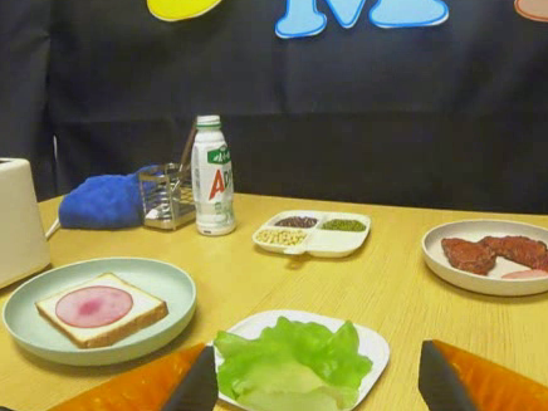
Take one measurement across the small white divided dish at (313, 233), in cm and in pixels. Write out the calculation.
Real span ≈ 16.5 cm
Edge pixels: (255, 231), (369, 236)
Span in the image = √((369 − 255)² + (236 − 231)²) = 114 px
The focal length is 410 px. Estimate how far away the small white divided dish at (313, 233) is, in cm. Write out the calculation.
Distance = focal length × real span / span in the image = 410 × 16.5 / 114 = 59.3 cm
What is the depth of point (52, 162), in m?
1.149
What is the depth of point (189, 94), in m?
0.903
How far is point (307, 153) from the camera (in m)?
0.833
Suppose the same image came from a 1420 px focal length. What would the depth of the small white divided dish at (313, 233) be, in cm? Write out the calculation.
Distance = focal length × real span / span in the image = 1420 × 16.5 / 114 = 205.5 cm
